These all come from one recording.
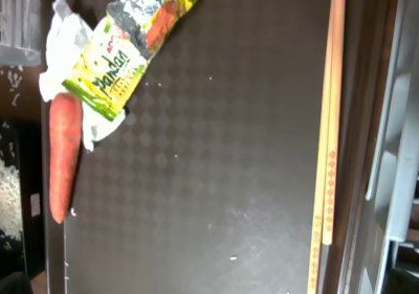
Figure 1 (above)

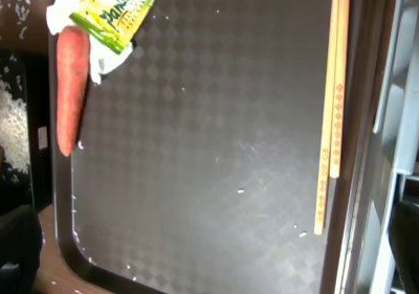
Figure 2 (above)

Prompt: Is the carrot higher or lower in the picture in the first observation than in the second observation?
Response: lower

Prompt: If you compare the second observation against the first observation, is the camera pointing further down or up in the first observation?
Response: up

